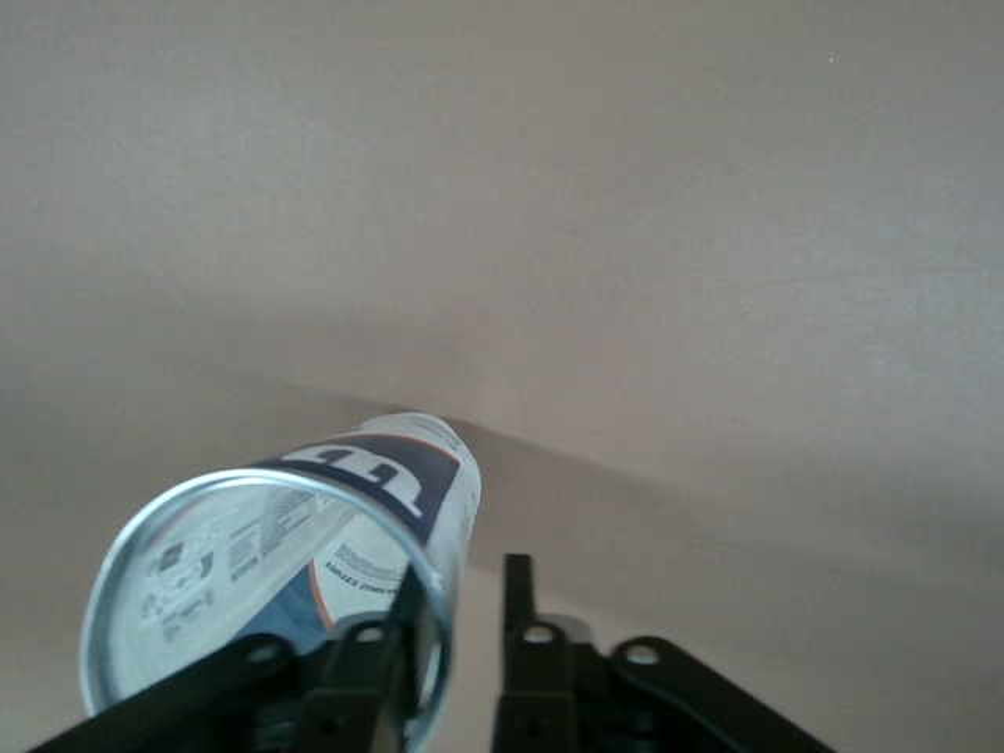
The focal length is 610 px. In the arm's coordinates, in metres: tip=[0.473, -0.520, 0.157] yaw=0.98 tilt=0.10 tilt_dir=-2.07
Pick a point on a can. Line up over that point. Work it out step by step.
Can: pixel (360, 504)
Spot straight below the gripper: (517, 469)
Error right in the image ~ -0.020 m
Error up in the image ~ 0.038 m, ignoring height (the point only appears below the landing spot because of the viewpoint)
Image right, in the arm's axes = (cos(yaw), sin(yaw)) = (cos(0.98), sin(0.98)) = (0.557, 0.830)
Image up, in the arm's axes = (-sin(yaw), cos(yaw)) = (-0.830, 0.557)
Move = error right * image right + error up * image up = -0.020 * (0.557, 0.830) + 0.038 * (-0.830, 0.557) = (-0.043, 0.005) m
Target = tip + move = (0.473, -0.520) + (-0.043, 0.005) = (0.430, -0.515) m
Length of the move = sqrt((-0.043)**2 + 0.005**2) = 0.043 m
Lined up before the move (within 0.02 m)? 0.043 >= 0.02, so no
